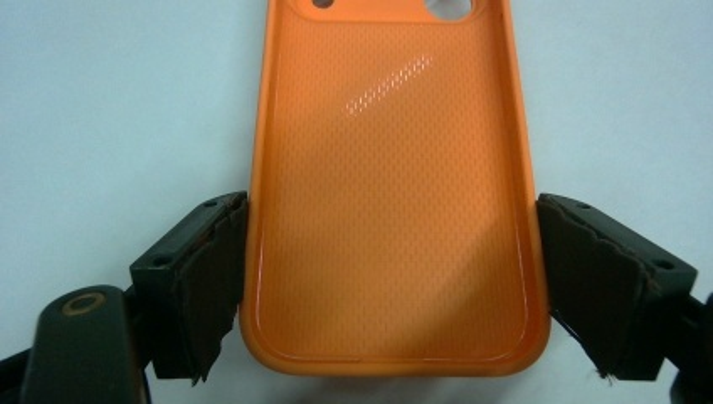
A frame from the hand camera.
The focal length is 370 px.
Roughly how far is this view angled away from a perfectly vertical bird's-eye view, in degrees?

17°

